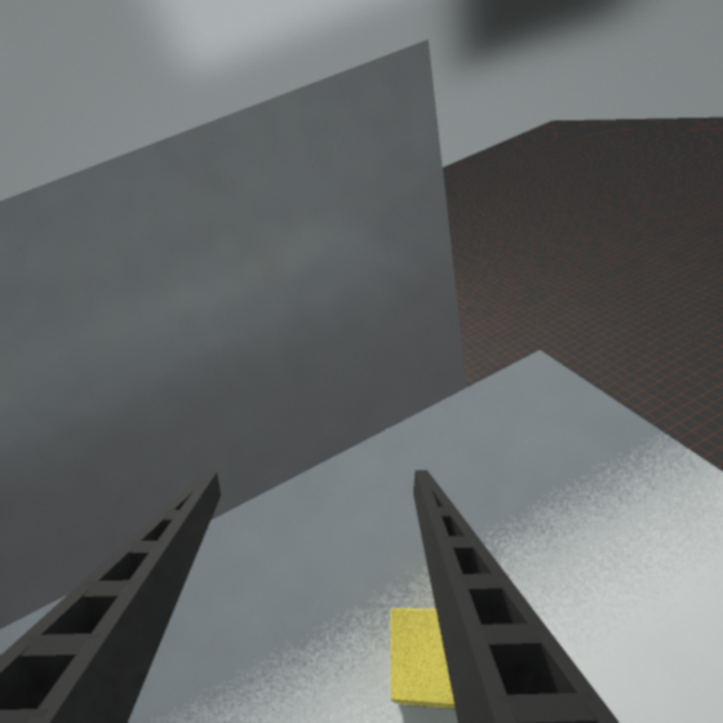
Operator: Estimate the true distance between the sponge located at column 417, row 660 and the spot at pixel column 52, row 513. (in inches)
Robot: Around 30.3 inches
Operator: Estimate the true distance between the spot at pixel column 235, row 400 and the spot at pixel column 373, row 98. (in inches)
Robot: Around 22.5 inches
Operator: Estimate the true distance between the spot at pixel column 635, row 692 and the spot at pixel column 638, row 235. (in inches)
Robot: Around 107.6 inches
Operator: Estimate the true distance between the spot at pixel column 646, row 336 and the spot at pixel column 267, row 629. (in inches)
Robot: Around 76.6 inches
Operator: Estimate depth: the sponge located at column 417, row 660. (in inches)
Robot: Around 11.1 inches
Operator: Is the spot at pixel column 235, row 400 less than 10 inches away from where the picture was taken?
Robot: No
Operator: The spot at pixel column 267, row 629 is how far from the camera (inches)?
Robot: Around 13.9 inches
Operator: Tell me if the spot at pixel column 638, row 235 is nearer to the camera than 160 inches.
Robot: Yes
